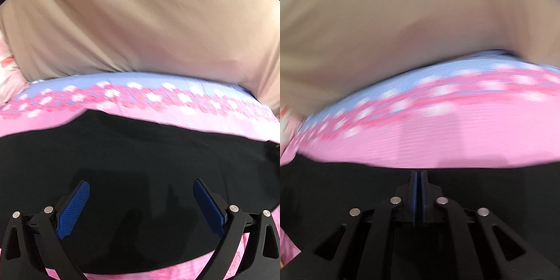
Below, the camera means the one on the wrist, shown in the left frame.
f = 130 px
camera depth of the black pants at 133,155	18.6 cm
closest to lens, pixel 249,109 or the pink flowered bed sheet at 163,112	the pink flowered bed sheet at 163,112
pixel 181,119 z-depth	29.4 cm
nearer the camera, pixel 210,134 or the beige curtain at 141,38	pixel 210,134
